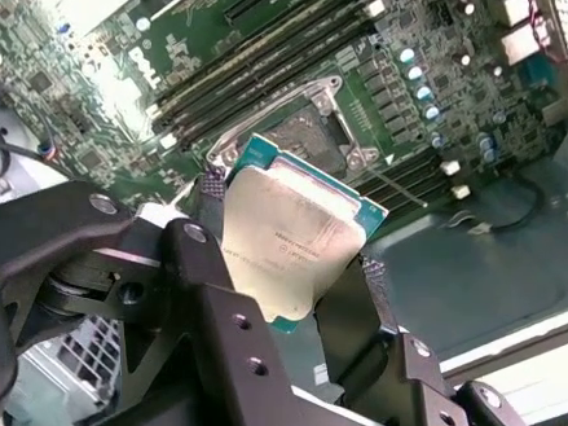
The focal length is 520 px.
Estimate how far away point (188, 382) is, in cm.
8.0
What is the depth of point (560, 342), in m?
0.246
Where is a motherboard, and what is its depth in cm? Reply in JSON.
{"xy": [383, 75], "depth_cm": 32.2}
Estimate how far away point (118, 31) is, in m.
0.315
